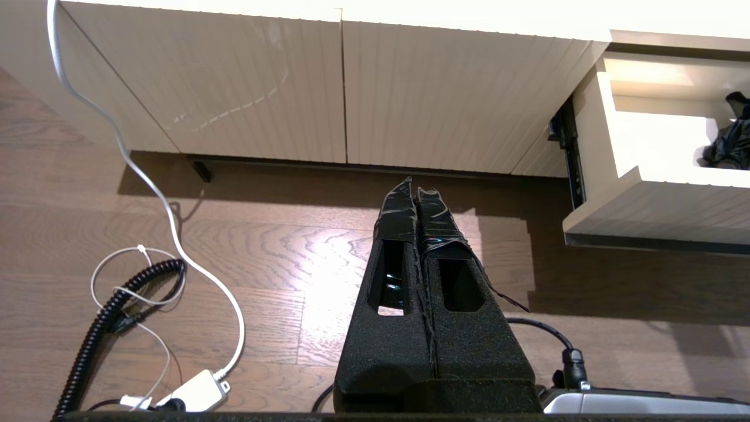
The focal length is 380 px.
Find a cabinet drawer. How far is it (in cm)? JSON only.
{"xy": [649, 104], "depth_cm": 54.5}
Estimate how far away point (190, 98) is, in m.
0.539
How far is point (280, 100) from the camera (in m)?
0.539
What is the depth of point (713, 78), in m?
0.501
